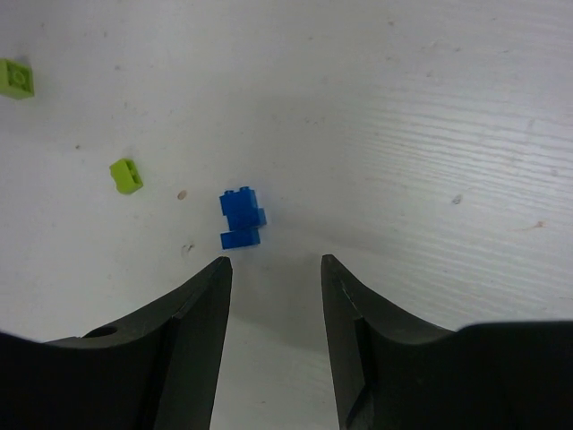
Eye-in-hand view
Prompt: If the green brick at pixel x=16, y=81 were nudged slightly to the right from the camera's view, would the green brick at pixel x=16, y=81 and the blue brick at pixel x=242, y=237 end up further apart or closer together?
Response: closer together

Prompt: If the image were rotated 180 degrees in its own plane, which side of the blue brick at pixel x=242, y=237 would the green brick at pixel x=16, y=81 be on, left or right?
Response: right

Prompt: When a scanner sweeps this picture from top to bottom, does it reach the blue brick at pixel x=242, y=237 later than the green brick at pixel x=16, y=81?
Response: yes

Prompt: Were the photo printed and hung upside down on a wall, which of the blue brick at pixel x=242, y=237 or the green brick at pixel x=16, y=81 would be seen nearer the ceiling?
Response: the blue brick

